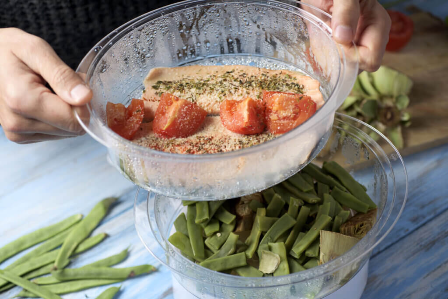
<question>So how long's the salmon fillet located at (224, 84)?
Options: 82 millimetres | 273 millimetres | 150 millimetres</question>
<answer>150 millimetres</answer>
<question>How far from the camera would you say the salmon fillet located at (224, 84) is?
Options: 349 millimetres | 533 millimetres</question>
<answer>533 millimetres</answer>
